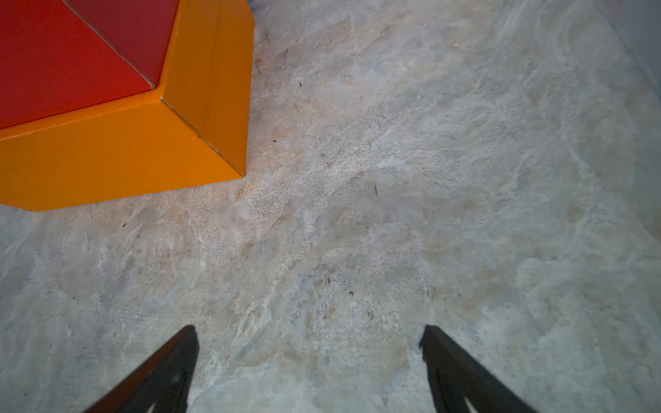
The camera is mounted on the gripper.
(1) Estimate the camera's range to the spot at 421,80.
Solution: 25.2 centimetres
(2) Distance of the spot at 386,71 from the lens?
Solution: 26.6 centimetres
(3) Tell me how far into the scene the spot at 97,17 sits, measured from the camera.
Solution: 12.2 centimetres
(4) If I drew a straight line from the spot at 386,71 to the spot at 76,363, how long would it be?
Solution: 44.7 centimetres
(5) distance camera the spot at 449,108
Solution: 23.4 centimetres
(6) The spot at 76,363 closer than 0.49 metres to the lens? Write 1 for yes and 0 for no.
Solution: 1
